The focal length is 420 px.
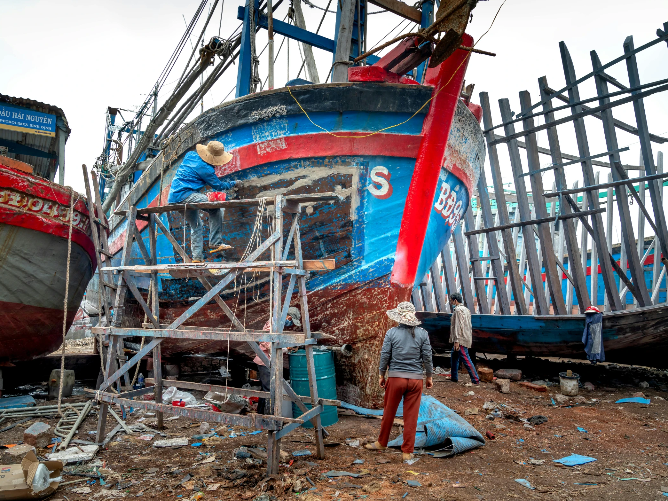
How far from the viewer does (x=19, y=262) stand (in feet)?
18.0

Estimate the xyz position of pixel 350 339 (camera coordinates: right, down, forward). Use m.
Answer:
(0.19, 1.05, 4.91)

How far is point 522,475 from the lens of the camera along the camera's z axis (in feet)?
11.3

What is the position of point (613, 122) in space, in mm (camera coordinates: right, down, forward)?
(4584, -2091, 6880)

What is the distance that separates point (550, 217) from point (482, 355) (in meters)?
5.71

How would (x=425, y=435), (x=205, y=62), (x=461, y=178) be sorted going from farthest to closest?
(x=205, y=62), (x=461, y=178), (x=425, y=435)

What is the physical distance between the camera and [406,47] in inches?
184

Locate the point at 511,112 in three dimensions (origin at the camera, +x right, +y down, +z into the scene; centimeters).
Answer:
(331, -257, 781)

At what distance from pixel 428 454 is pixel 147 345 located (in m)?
2.75

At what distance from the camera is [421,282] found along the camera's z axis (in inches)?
413

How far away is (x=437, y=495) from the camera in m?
2.96

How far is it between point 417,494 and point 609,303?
6045mm

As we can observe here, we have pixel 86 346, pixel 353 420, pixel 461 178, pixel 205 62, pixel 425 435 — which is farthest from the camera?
pixel 86 346

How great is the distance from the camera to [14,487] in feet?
8.66

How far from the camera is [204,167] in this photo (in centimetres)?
494

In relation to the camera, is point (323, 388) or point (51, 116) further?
point (51, 116)

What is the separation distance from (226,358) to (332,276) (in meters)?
3.07

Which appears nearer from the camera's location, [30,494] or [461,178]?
[30,494]

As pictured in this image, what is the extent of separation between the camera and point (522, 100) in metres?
7.62

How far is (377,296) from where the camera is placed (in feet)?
16.1

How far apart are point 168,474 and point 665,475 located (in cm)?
403

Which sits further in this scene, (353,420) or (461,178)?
(461,178)

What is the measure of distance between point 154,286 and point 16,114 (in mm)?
5796
